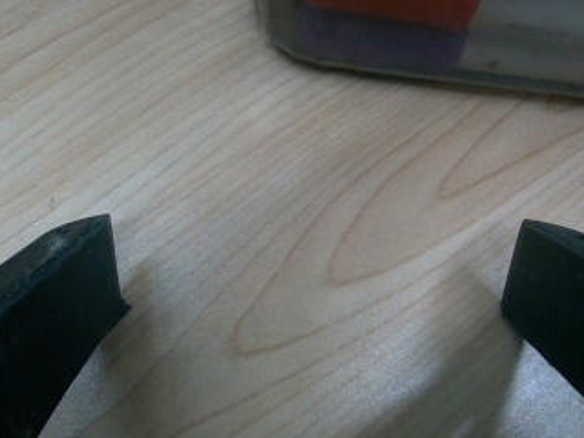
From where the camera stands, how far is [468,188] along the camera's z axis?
4.47 inches

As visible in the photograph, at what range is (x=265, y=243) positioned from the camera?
10.4cm

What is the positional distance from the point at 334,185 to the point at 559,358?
0.208 feet

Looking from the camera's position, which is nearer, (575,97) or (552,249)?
(552,249)

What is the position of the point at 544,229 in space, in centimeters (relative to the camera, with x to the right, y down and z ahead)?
(4.8, 0.2, 7.7)

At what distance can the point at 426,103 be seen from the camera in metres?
0.126

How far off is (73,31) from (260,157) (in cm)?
8.3

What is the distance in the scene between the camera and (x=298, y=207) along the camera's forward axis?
109mm

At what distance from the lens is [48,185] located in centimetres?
10.8

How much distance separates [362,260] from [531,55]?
7.7cm

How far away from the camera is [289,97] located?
0.408 ft

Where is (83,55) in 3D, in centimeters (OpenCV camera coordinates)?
(-7.0, -5.4, 12.8)

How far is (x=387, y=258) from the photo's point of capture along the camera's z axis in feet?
0.341

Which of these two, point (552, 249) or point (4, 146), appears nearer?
point (552, 249)

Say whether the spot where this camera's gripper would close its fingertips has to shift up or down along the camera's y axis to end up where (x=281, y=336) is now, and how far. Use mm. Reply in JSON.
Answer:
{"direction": "down", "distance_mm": 20}

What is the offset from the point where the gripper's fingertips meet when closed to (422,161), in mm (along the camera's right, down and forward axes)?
(33, -24, 3)

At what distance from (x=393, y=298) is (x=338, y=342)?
1.8cm

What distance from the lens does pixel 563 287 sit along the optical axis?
7.1cm

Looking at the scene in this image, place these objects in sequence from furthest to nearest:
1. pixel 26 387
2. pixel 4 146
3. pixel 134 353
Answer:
pixel 4 146 → pixel 134 353 → pixel 26 387

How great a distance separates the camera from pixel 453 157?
11.8 centimetres

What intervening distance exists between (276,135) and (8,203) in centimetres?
7.8

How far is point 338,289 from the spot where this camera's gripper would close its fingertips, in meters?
0.019

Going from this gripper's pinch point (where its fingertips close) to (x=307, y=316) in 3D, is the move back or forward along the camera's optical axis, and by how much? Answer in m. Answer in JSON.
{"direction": "back", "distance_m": 0.017}

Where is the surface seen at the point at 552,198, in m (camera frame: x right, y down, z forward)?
(0.073, -0.006, 0.114)

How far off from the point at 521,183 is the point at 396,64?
0.051 metres

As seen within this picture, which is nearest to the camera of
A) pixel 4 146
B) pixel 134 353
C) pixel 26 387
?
pixel 26 387
